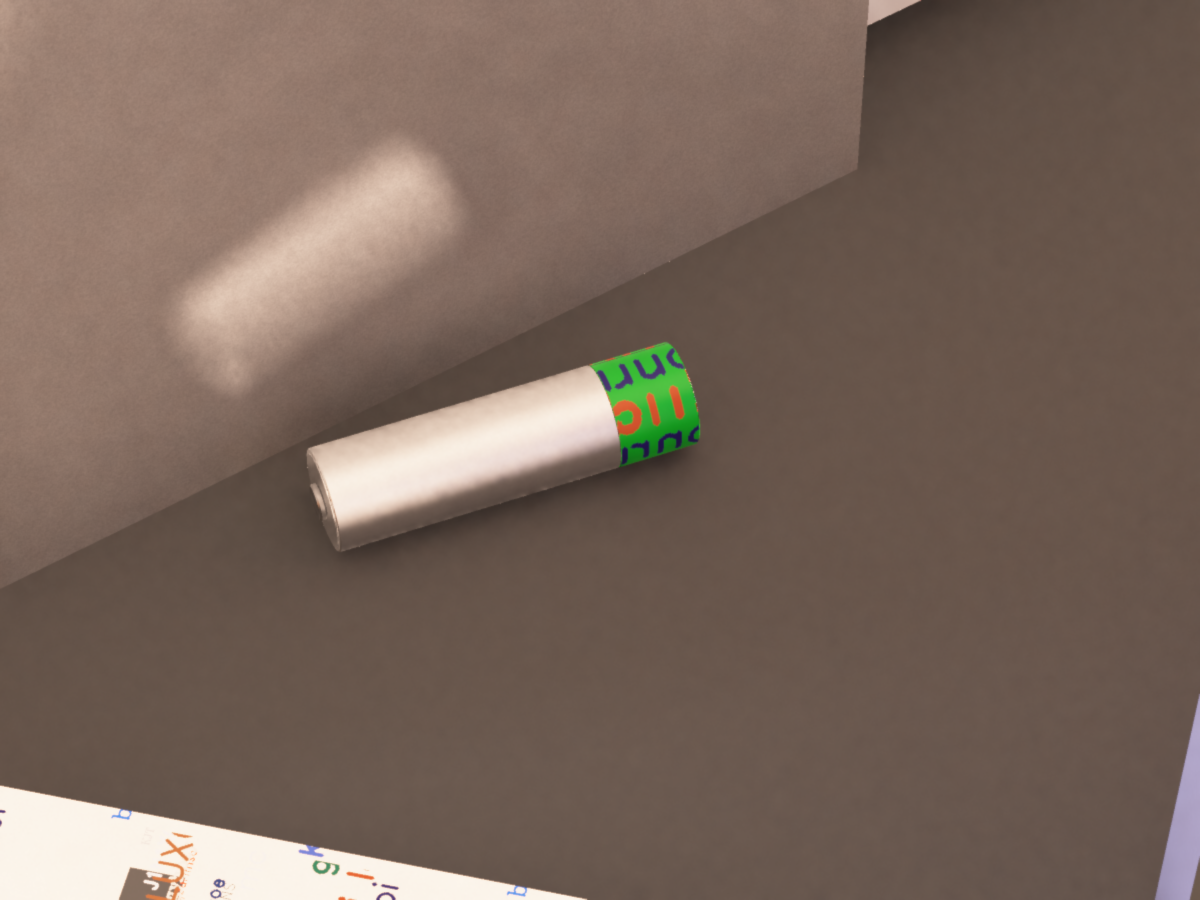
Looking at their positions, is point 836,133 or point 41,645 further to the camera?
point 836,133

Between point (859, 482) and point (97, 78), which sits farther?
point (859, 482)

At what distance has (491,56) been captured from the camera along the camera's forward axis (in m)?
0.586

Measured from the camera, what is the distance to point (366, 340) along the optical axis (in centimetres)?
62.0

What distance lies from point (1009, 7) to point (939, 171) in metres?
0.045

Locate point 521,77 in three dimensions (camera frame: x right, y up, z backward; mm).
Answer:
(-13, 61, -594)

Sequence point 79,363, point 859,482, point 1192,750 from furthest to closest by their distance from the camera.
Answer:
point 859,482 > point 79,363 > point 1192,750

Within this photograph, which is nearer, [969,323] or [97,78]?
[97,78]

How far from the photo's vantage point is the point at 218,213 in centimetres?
57.5

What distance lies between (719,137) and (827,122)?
2.5cm

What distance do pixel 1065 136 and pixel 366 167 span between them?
0.151 m

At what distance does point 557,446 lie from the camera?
610 mm

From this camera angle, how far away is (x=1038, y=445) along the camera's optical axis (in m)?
0.628

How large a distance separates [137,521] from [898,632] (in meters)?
0.131

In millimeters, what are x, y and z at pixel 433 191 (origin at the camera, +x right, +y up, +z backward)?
(-28, 43, -602)

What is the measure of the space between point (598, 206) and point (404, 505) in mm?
66

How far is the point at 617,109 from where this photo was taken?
2.015 ft

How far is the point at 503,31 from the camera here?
1.913 feet

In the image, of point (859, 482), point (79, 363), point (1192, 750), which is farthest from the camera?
point (859, 482)

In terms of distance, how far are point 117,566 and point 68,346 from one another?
5.2cm

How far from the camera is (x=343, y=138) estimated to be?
579mm

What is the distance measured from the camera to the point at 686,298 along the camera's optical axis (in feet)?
2.129

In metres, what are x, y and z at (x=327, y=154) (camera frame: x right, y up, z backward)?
(-0.044, 0.047, -0.580)
